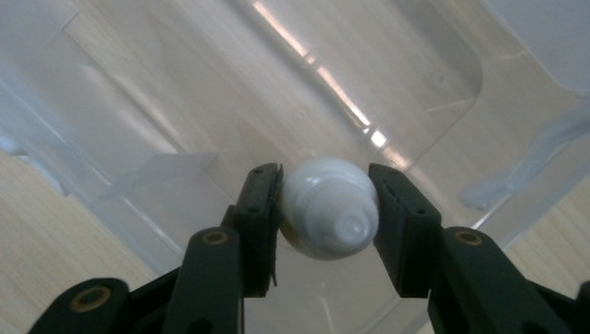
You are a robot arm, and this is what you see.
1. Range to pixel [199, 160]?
Depth: 19.5 cm.
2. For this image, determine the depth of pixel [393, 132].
It's about 19.8 cm away.
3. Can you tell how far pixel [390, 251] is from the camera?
I'd estimate 8.2 cm.
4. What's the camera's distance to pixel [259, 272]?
7.6 cm, roughly.
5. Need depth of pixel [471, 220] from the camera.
I'd say 20.6 cm.
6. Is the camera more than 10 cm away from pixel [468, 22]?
yes
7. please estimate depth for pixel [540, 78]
It's roughly 19.8 cm from the lens.
